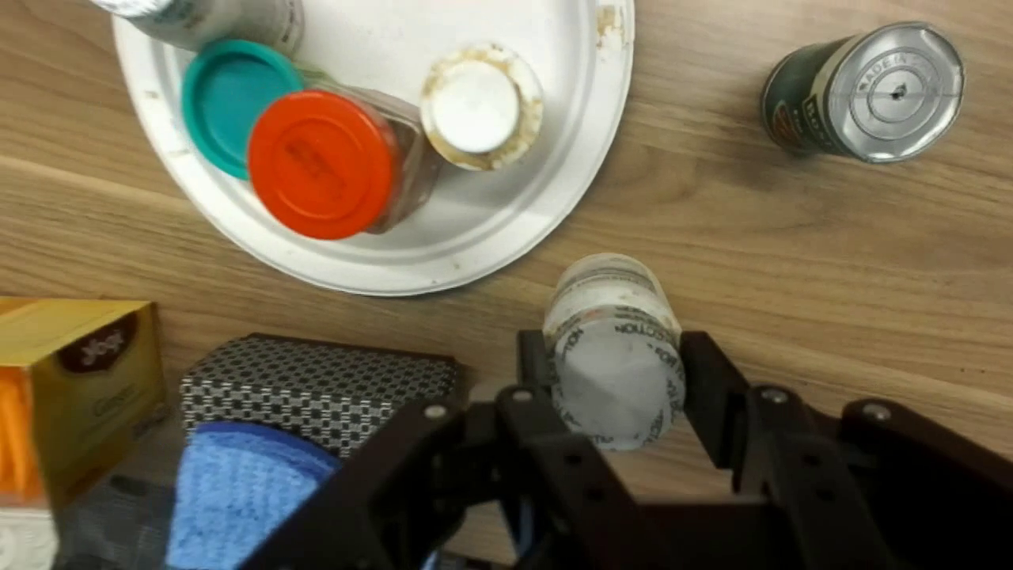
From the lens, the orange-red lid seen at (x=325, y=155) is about 16.9 cm away.
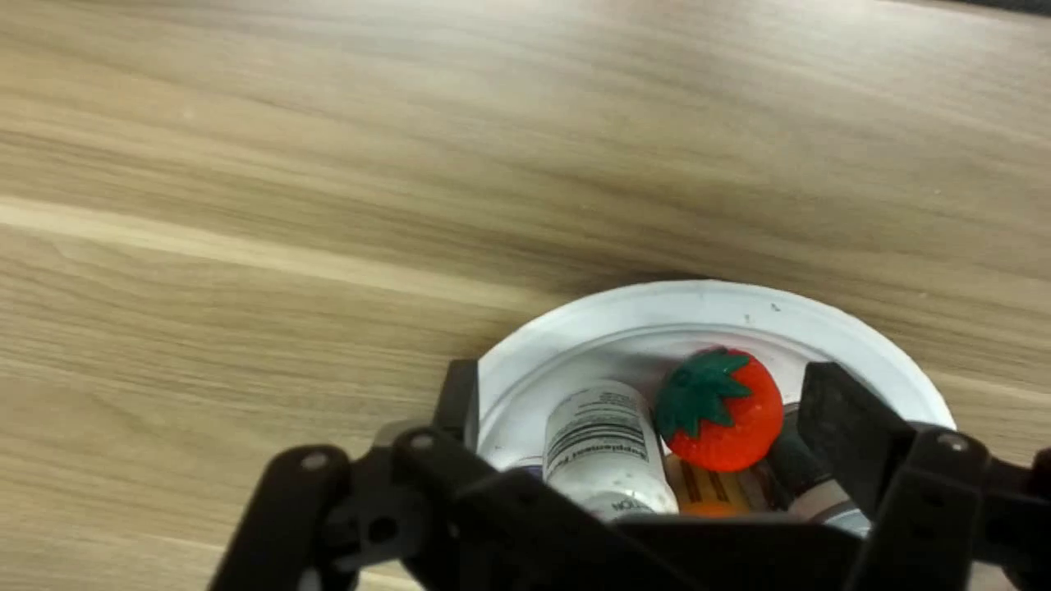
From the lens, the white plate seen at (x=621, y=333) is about 22.9 cm away.
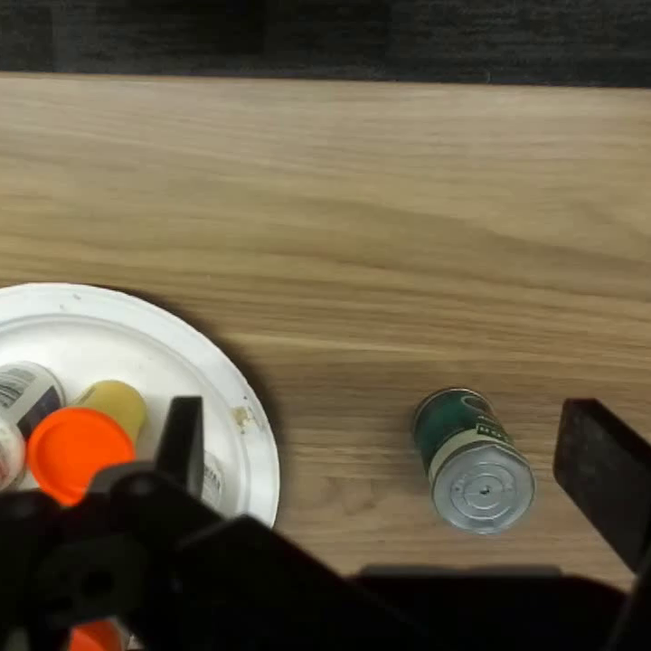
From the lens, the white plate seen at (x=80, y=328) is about 34.8 cm away.
